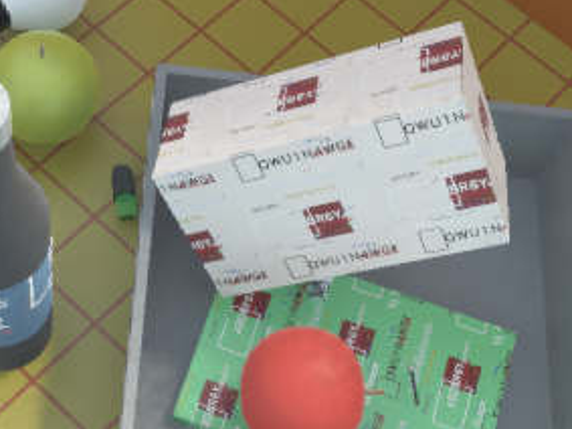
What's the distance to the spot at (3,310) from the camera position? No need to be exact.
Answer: 54 cm
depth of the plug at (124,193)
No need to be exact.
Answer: 67 cm
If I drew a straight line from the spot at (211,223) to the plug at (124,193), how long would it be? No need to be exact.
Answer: 10 cm
